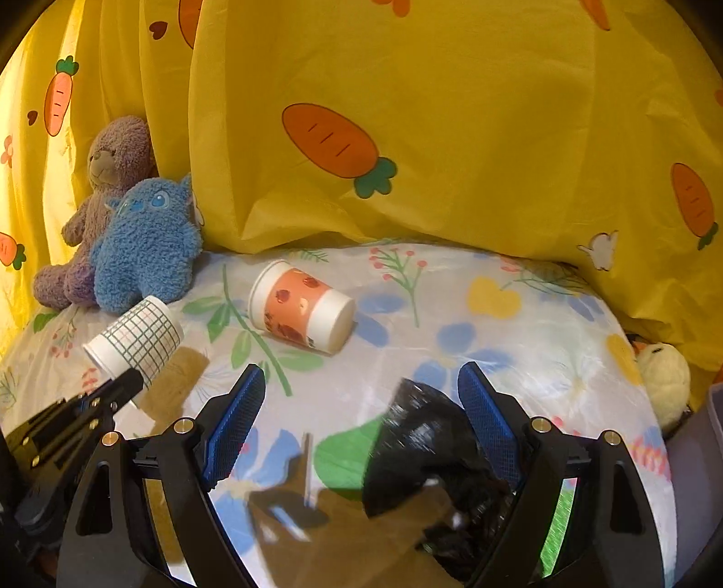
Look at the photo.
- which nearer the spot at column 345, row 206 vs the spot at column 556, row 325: The spot at column 556, row 325
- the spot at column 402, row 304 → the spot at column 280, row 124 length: 26 cm
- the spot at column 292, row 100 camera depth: 28 cm
